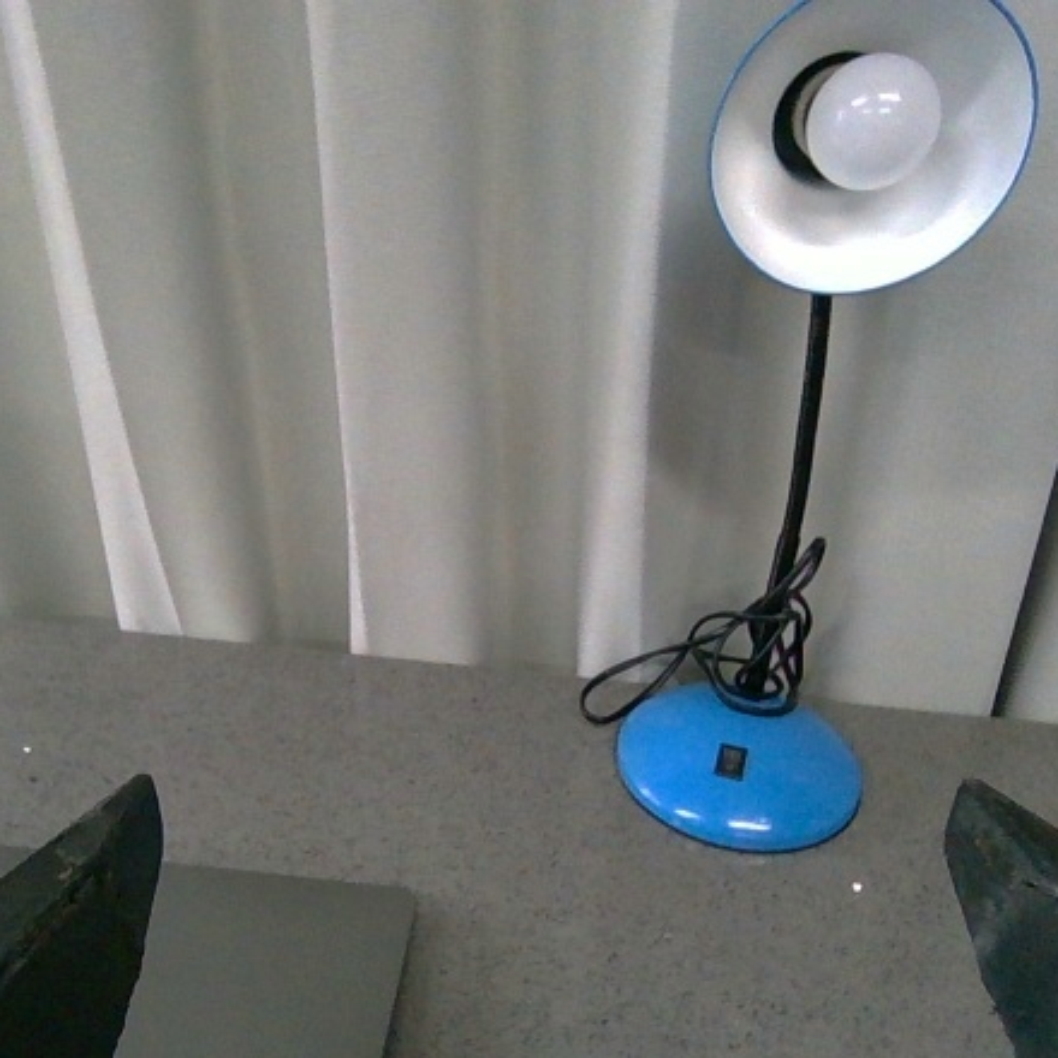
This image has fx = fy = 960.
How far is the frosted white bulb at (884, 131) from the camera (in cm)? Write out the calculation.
Actual span ≈ 4.8 cm
Opposite edges: (829, 76), (917, 165)
Apparent span = √((917 - 829)² + (165 - 76)²) = 125 px
Depth = focal length · actual span / apparent span = 960 · 4.8 / 125 = 36.9 cm
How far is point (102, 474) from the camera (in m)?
0.630
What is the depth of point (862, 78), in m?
0.355
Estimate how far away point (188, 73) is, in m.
0.516
